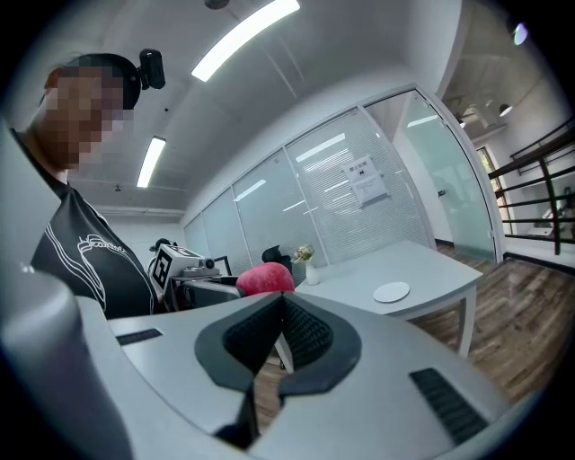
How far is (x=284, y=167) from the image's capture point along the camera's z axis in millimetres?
1709

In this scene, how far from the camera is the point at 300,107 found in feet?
5.250

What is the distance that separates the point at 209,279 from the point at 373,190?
1517 millimetres

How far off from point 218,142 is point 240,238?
2115 mm

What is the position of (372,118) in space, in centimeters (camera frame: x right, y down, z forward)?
(97.6, -125.4, 115.2)

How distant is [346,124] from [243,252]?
227.2 centimetres

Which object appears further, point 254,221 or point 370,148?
point 254,221

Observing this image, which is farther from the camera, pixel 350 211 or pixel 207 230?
pixel 207 230

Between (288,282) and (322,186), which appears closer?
(288,282)

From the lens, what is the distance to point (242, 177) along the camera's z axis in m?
2.071

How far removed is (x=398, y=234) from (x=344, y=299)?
1028mm

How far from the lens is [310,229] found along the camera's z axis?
61.63 inches

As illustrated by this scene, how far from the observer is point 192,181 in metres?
2.922

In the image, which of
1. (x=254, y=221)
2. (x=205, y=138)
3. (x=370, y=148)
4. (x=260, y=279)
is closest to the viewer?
(x=260, y=279)

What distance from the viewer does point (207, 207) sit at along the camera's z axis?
256.1 centimetres

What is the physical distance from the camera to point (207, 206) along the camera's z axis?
2536 millimetres

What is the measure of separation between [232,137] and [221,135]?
16.37 inches

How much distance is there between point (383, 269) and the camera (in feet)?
2.340

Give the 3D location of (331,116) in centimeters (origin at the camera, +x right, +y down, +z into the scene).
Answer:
(54.3, -137.7, 136.3)

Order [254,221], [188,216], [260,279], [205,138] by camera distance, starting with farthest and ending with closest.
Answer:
[188,216]
[205,138]
[254,221]
[260,279]

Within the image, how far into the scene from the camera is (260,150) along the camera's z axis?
1913mm

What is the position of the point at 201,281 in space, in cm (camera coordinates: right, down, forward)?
(-12.8, 8.1, 17.6)

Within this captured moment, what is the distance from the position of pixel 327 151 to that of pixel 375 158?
54.1 cm
